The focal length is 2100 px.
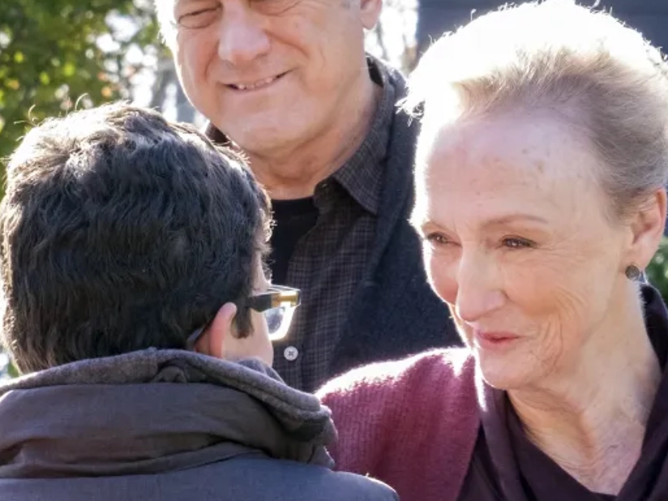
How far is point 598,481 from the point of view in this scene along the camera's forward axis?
2.70 meters

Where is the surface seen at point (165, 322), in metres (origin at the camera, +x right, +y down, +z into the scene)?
(-0.17, 0.07, 2.09)

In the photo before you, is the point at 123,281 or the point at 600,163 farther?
the point at 600,163

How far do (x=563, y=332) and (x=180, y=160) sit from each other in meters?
0.72

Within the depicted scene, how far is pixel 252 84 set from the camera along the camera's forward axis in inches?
133

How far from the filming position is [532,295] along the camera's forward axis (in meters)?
2.61

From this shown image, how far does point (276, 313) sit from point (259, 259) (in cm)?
42

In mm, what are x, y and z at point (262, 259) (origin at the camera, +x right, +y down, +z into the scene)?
(-77, 9, 2248)

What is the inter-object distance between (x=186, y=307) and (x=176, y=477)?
0.60 ft

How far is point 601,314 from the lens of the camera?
2.68m

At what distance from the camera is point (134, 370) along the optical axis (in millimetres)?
2027

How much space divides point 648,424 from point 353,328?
0.71m

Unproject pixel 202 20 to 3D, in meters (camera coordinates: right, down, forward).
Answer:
(-0.21, -0.37, 3.40)

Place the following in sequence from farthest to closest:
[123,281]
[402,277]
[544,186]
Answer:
[402,277]
[544,186]
[123,281]

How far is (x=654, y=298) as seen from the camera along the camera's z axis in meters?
2.86

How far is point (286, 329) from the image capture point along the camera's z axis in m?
2.40

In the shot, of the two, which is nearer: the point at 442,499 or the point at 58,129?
the point at 58,129

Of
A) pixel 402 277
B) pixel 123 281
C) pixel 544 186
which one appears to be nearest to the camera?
pixel 123 281

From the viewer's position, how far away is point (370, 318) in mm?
3284

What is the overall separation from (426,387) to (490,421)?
113 millimetres

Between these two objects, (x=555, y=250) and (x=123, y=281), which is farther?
(x=555, y=250)

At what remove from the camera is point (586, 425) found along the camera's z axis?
107 inches

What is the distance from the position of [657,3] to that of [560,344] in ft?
26.1
